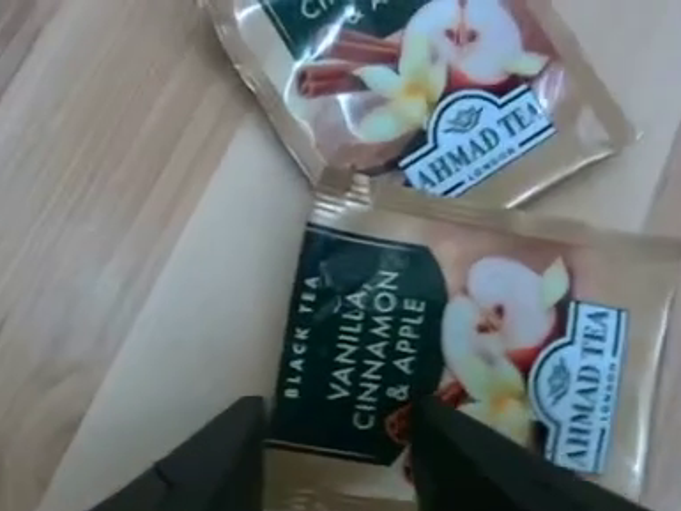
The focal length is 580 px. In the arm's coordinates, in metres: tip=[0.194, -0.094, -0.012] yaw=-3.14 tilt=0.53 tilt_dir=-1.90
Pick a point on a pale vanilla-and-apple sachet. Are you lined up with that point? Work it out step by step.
Pale vanilla-and-apple sachet: pixel (462, 345)
Where the gripper would land: (342, 422)
Offset right in the picture ~ 0.021 m
Offset up in the picture ~ 0.014 m
Picture right, in the arm's axes = (cos(yaw), sin(yaw)) = (cos(-3.14), sin(-3.14)) = (-1.000, -0.002)
Picture up, in the arm's axes = (-sin(yaw), cos(yaw)) = (0.002, -1.000)
Move = offset right * picture right + offset up * picture up = 0.021 * (-1.000, -0.002) + 0.014 * (0.002, -1.000) = (-0.021, -0.014) m
Target = tip + move = (0.194, -0.094) + (-0.021, -0.014) = (0.173, -0.108) m
Length of the move = sqrt((-0.021)**2 + (-0.014)**2) = 0.025 m
Lined up (within 0.02 m)? 0.025 >= 0.02, so no
